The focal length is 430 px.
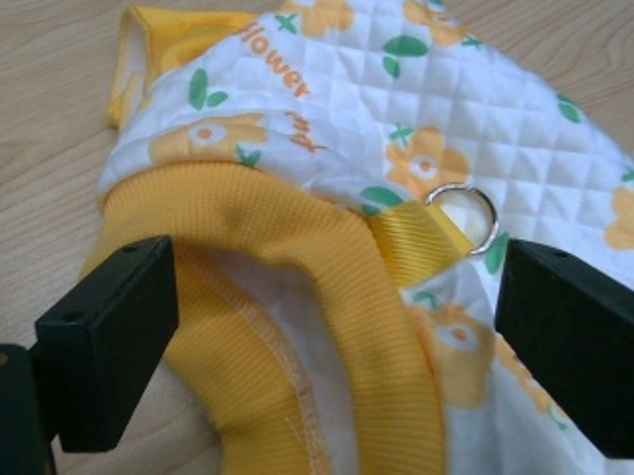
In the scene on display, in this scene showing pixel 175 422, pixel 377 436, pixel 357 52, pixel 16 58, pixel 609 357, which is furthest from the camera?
pixel 16 58

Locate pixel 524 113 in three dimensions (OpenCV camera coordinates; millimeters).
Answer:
(64, -38, 136)

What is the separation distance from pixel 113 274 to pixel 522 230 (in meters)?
0.12

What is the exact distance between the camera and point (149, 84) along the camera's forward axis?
0.15 metres

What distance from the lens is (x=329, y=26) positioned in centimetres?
14.2

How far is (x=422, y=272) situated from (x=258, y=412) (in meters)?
0.05

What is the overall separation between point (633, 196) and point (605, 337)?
0.271ft

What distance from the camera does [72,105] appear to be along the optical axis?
0.16 meters

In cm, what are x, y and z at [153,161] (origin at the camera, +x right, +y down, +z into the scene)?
(-3.8, -1.8, 9.8)

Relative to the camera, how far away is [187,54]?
0.15m

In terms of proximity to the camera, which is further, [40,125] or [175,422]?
[40,125]

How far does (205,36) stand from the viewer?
15.4 centimetres

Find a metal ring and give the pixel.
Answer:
(462,214)

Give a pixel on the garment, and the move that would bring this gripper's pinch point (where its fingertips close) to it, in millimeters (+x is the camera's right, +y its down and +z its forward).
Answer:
(430, 109), offset (33, -49, 29)

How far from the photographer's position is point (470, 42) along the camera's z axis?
0.14m

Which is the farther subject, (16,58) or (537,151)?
(16,58)

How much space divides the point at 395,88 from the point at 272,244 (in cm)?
7.5

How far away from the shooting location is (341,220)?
0.10 meters

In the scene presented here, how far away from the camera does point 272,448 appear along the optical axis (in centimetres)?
10.6
